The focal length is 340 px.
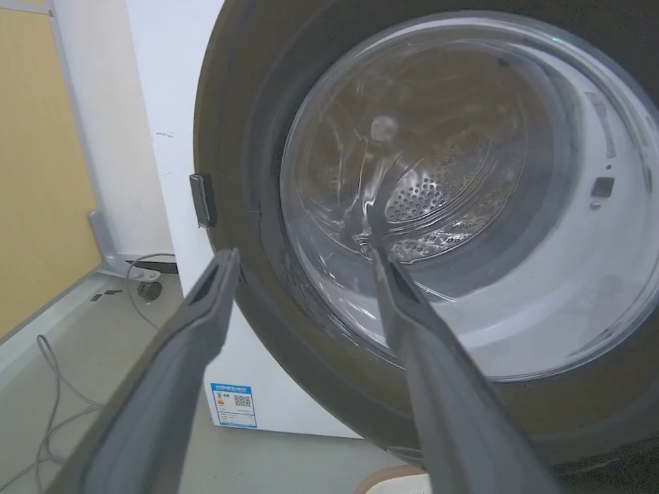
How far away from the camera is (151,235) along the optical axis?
1020mm

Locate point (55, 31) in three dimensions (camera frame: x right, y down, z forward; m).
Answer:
(-0.671, -0.531, 0.741)

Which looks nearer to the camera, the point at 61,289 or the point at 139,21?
the point at 139,21

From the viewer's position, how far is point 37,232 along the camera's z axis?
77.3 centimetres

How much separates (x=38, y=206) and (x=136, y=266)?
13.13 inches

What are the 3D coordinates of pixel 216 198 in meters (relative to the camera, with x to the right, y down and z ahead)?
(-0.123, -0.052, 0.355)

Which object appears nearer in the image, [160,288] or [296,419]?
[296,419]

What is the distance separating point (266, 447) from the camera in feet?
1.932

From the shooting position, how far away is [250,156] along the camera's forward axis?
0.339 m

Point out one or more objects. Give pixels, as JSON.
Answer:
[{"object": "door", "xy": [225, 103]}]

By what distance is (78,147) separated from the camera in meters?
0.858

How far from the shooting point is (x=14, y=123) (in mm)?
684

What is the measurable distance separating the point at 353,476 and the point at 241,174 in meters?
0.505

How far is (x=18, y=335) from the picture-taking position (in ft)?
2.485

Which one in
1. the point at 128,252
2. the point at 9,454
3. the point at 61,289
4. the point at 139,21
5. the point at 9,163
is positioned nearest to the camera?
the point at 139,21

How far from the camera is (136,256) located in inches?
41.38

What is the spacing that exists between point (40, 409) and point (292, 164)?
29.64 inches

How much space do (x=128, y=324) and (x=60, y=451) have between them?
0.352m
